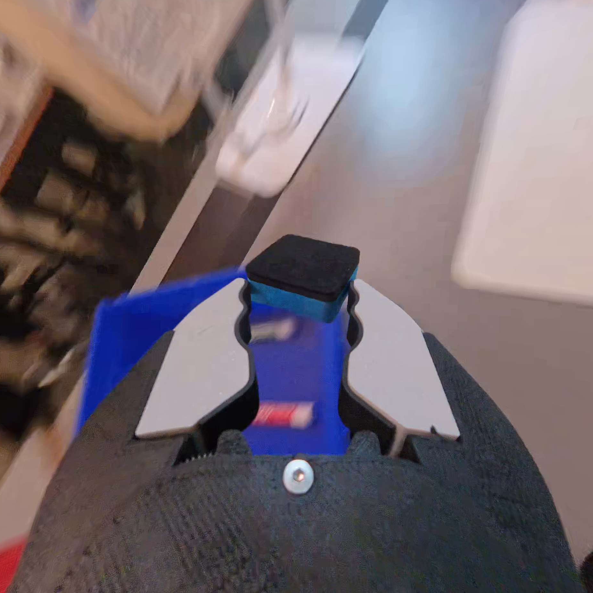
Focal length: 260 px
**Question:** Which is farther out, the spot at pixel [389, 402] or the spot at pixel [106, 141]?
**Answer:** The spot at pixel [106, 141].

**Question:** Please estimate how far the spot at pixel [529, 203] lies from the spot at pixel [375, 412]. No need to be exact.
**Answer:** ~0.29 metres.

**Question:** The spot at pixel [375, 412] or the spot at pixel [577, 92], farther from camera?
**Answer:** The spot at pixel [577, 92].

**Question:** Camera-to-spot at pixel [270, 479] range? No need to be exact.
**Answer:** ~0.05 metres.

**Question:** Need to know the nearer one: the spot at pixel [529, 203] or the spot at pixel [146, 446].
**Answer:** The spot at pixel [146, 446].

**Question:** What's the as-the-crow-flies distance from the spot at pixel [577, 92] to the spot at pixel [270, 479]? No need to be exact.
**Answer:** ~0.40 metres.

